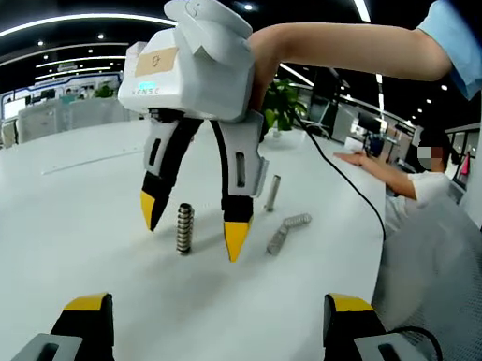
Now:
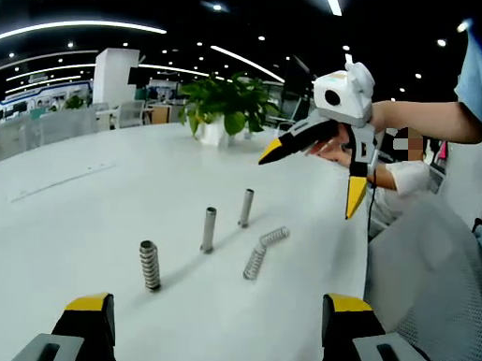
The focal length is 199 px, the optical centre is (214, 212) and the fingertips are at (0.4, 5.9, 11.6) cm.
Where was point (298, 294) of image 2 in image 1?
[312, 277]
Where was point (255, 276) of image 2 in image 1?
[276, 253]
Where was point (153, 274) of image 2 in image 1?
[186, 236]
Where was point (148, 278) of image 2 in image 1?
[181, 239]
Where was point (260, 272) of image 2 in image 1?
[281, 251]
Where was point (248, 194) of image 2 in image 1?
[275, 179]
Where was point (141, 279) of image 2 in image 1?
[174, 241]
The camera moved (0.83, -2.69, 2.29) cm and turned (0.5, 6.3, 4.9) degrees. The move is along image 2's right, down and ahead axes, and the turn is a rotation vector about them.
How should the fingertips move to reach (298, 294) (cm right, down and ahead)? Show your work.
In image 1: (312, 277)
Lens distortion: too large to triangulate
Depth by eye ≈ 19.1 cm
Right of the camera ≈ 9.1 cm
Down from the camera ≈ 9.0 cm
From the fingertips = (right, down, depth) - fingertips = (9.1, 9.0, 19.1) - (0.4, 5.9, 11.6) = (8.7, 3.1, 7.5) cm
Between the fingers? no
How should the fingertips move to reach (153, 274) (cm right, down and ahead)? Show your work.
In image 1: (186, 236)
Lens distortion: too large to triangulate
Depth by eye ≈ 16.6 cm
Right of the camera ≈ -5.5 cm
Down from the camera ≈ 5.6 cm
From the fingertips = (right, down, depth) - fingertips = (-5.5, 5.6, 16.6) - (0.4, 5.9, 11.6) = (-5.9, -0.3, 5.0) cm
Between the fingers? no
